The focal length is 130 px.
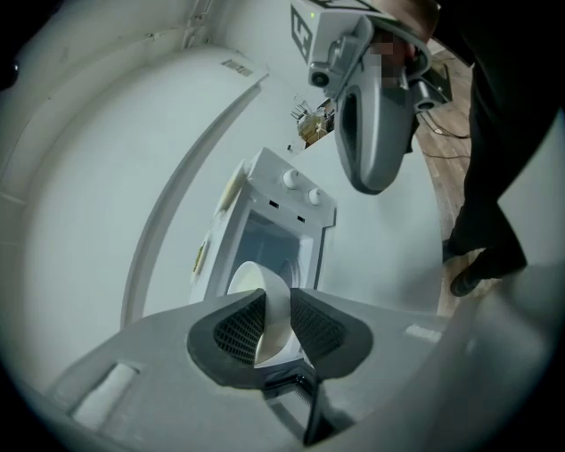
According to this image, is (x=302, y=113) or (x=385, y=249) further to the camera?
(x=302, y=113)

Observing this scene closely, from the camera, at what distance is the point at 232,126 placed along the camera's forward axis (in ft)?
4.70

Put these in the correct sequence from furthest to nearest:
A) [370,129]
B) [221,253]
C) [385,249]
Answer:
[385,249] → [221,253] → [370,129]

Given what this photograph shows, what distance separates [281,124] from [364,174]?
8.358 feet

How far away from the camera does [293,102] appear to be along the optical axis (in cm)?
232.8

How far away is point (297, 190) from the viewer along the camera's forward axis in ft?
0.91

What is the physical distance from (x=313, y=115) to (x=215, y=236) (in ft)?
9.62

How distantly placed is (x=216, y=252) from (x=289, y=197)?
0.564 ft

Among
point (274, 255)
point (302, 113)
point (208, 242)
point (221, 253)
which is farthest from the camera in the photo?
point (302, 113)

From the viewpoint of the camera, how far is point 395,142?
58mm

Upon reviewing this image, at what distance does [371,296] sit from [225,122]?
205.9 cm

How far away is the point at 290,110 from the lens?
220.6 cm

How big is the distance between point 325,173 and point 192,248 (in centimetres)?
122.0

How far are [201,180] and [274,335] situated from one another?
1.46 metres

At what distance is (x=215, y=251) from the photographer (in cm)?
21.1

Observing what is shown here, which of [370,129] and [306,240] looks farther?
[306,240]

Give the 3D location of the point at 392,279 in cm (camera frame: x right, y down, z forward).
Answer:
(20.2, 9.9, 19.8)

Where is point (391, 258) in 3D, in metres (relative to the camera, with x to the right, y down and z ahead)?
(0.209, 0.062, 0.214)

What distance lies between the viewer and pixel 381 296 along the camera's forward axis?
0.659 feet

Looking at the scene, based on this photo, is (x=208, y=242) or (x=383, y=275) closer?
(x=383, y=275)

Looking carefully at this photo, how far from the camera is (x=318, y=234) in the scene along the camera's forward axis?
13.50 inches

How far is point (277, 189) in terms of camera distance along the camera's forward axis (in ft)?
0.83

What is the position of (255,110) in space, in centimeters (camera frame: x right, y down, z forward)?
(-41.7, -179.0, 168.2)
